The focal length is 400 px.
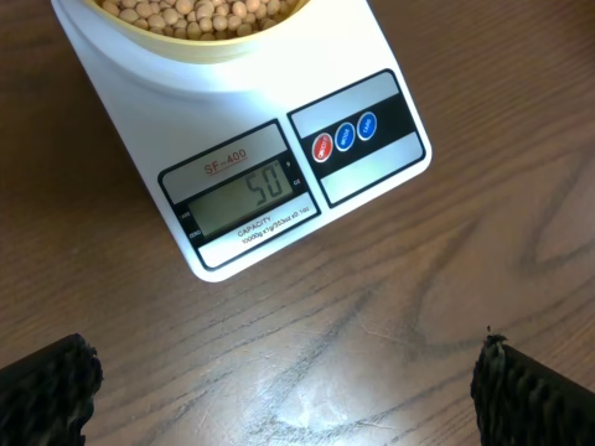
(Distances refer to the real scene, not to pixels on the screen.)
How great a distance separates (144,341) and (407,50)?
0.753ft

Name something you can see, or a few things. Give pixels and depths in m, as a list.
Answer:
- scale [129,92]: 0.189 m

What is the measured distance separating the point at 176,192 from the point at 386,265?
127 mm

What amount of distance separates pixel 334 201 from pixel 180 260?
0.289 feet

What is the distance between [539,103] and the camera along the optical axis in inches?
10.75

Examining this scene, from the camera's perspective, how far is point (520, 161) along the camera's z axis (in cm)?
26.6

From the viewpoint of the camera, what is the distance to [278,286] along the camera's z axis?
22.5cm

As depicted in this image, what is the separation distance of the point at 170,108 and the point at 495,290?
0.722 ft

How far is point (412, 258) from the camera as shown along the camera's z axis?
0.801ft

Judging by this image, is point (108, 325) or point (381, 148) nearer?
point (108, 325)

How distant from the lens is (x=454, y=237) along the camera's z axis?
252 mm

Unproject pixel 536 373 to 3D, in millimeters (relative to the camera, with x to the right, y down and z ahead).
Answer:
(47, 30, 79)

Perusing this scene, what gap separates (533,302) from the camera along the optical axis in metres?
0.262

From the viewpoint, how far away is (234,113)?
0.661 ft

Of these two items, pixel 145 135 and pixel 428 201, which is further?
pixel 428 201

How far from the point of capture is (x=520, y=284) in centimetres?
26.0

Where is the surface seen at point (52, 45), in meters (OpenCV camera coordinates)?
(-0.127, -0.092, 0.205)

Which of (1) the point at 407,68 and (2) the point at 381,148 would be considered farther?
(1) the point at 407,68
